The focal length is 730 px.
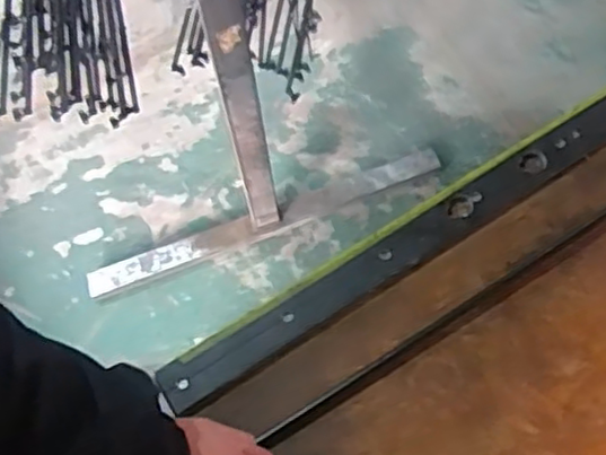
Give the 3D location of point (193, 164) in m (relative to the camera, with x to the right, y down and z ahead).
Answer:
(-0.244, -0.142, 1.652)

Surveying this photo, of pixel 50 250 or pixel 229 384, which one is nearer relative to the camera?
pixel 229 384

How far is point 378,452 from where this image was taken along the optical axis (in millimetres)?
698

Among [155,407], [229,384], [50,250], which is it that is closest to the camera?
[155,407]

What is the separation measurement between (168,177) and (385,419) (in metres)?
1.047

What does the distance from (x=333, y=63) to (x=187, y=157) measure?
0.409 meters

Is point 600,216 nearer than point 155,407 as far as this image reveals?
No

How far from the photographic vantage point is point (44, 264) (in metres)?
1.567

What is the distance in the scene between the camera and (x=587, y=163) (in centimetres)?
80.0

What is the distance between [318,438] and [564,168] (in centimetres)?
39.2

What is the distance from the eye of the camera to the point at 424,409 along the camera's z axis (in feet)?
2.334

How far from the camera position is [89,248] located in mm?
1582

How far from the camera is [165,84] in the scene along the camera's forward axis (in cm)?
172.9

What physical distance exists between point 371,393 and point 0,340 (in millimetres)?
370

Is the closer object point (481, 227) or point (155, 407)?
point (155, 407)

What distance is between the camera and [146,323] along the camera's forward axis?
5.032ft

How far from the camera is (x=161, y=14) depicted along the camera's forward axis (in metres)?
1.888

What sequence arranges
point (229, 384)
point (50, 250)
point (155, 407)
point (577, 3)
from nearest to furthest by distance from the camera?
point (155, 407), point (229, 384), point (50, 250), point (577, 3)

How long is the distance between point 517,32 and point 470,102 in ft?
0.796

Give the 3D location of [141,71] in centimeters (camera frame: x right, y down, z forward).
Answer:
(-38.0, -36.9, 174.4)

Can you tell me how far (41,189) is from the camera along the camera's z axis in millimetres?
1642

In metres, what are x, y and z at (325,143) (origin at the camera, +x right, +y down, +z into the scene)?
(0.051, -0.187, 1.635)

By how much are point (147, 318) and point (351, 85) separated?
699 millimetres
